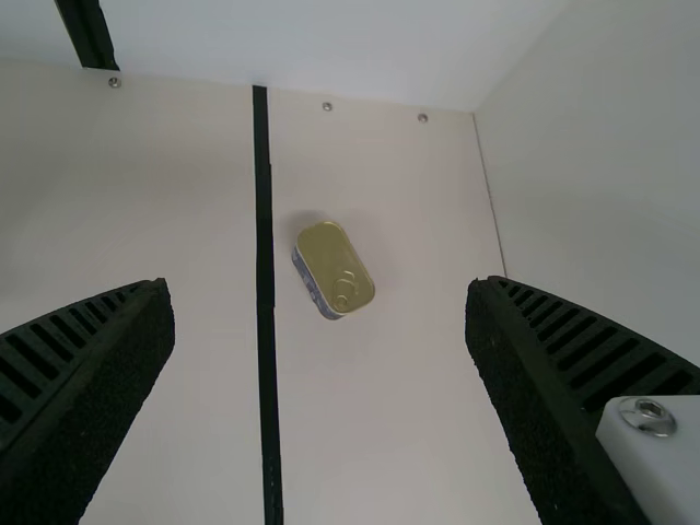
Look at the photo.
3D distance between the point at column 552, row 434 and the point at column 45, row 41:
0.596 metres.
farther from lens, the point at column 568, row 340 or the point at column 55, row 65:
The point at column 55, row 65.
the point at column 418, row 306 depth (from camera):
0.515 metres.
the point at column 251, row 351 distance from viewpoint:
0.444 metres.
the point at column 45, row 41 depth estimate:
0.460 metres.
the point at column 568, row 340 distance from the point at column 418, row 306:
0.433 metres.
